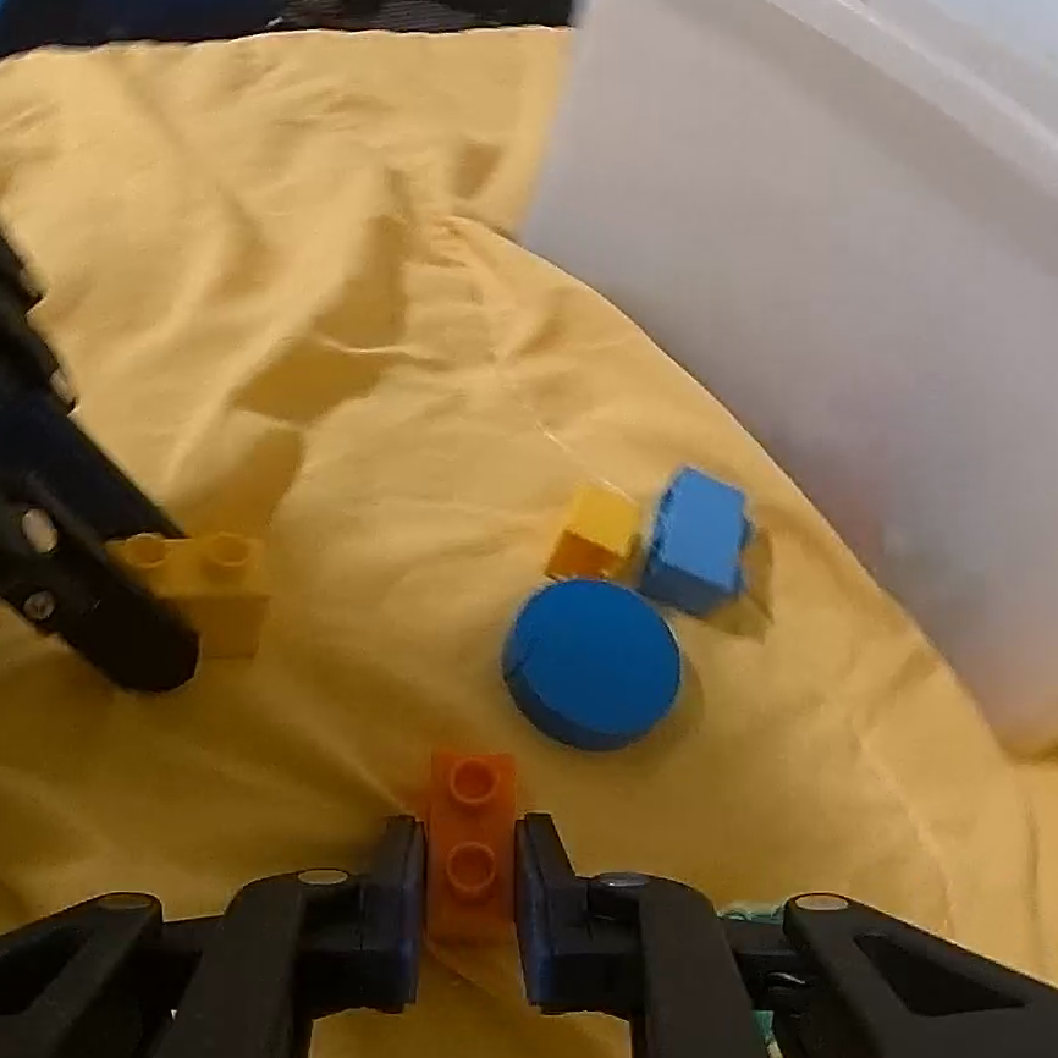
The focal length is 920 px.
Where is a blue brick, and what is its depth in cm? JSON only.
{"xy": [698, 536], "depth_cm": 18.9}
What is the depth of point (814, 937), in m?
0.080
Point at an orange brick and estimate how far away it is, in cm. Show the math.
Location: (474, 789)
Opposite edges: (470, 755), (470, 942)
Size in pixels = 942 − 755 = 187 px
Physical size ≈ 2.7 cm
Depth = focal length × physical size ÷ size in pixels = 920 × 2.7 ÷ 187 = 13.3 cm
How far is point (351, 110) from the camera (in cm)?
28.5
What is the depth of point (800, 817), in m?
0.175
